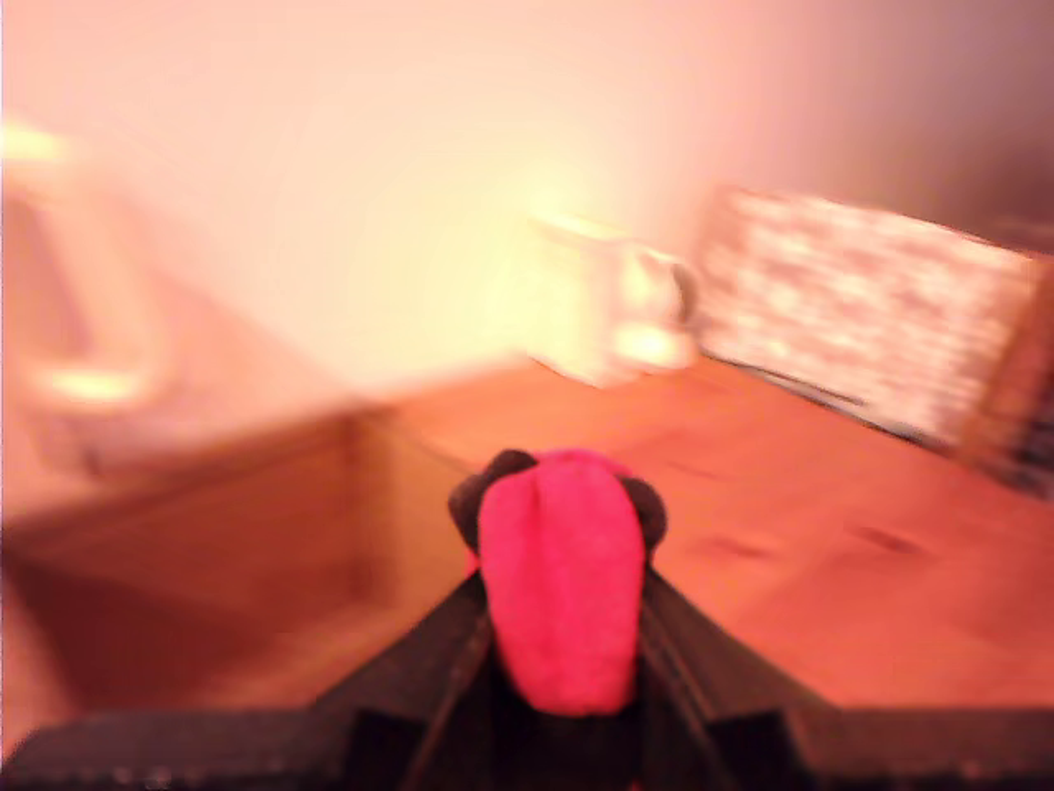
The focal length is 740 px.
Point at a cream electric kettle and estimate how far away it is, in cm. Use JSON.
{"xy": [74, 276], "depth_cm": 40.7}
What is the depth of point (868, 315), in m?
0.717
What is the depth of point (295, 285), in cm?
60.0
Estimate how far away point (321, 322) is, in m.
0.627
